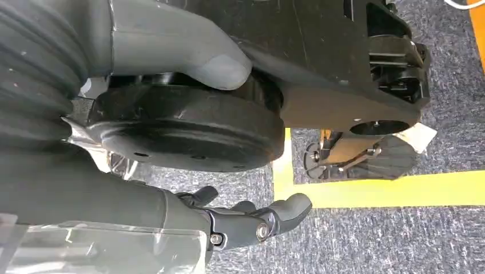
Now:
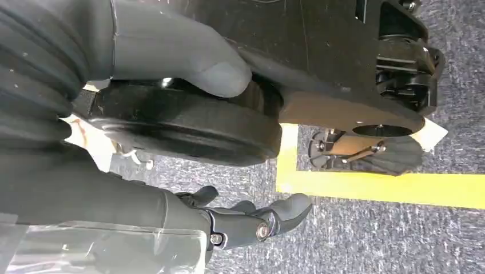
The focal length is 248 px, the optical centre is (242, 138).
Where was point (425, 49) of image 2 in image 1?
[412, 42]
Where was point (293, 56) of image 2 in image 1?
[290, 50]
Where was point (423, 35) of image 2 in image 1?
[407, 33]
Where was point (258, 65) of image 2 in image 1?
[258, 60]
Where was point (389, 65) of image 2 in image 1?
[381, 61]
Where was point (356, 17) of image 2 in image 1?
[345, 16]
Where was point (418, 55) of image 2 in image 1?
[407, 48]
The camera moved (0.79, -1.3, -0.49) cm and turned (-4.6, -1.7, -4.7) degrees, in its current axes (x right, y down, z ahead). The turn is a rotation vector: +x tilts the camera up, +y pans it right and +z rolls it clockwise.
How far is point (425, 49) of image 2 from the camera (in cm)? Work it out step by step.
Same point in image 1: (412, 42)
Lens distortion: small
With the camera's turn undone = (412, 42) rotated by (4.6, 1.7, 4.7) degrees = (438, 32)
Disparity in y = 32 - 49 = -17 px
Pixels from centre = 32 - 138 = -106 px
Depth = (focal length * move down - pixels from centre * move ahead) / disparity = (248 * (-1.3) - (-106) * (-0.49)) / (-17) = (-322.4 - 51.94) / (-17) = -374.34 / (-17) = 22.0 cm
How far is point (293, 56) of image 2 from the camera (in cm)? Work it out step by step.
Same point in image 1: (290, 50)
Lens distortion: small
With the camera's turn undone = (290, 50) rotated by (4.6, 1.7, 4.7) degrees = (308, 31)
Disparity in y = 31 - 56 = -25 px
Pixels from centre = 31 - 138 = -107 px
Depth = (focal length * move down - pixels from centre * move ahead) / disparity = (248 * (-1.3) - (-107) * (-0.49)) / (-25) = (-322.4 - 52.43) / (-25) = -374.83 / (-25) = 15.0 cm
